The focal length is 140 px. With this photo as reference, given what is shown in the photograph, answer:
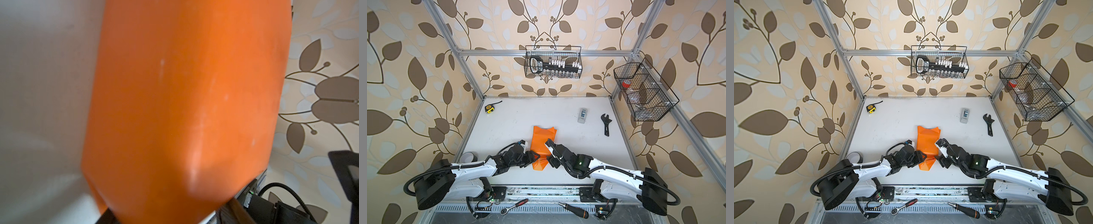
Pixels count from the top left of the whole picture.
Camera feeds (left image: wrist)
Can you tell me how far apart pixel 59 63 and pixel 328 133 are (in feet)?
2.44

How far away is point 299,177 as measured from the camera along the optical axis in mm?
571

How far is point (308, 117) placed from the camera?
550 millimetres

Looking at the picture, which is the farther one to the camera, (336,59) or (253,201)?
(336,59)

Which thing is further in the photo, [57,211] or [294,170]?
[294,170]

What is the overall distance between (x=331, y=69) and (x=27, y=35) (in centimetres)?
75.6

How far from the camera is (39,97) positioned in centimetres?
6.9

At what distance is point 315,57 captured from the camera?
21.15 inches

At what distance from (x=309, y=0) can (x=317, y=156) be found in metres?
0.55

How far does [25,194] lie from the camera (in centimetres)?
7.2

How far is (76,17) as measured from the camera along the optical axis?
0.237 ft

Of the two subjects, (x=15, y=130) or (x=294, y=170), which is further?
(x=294, y=170)

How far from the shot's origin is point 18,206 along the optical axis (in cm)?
7.0

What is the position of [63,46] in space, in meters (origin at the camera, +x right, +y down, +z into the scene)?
(-0.059, -0.031, 0.071)

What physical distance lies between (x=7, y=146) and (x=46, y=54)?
0.04m

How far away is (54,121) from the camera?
75 millimetres

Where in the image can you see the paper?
(182, 94)

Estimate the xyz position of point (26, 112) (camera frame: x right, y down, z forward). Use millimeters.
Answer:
(-73, 0, 66)
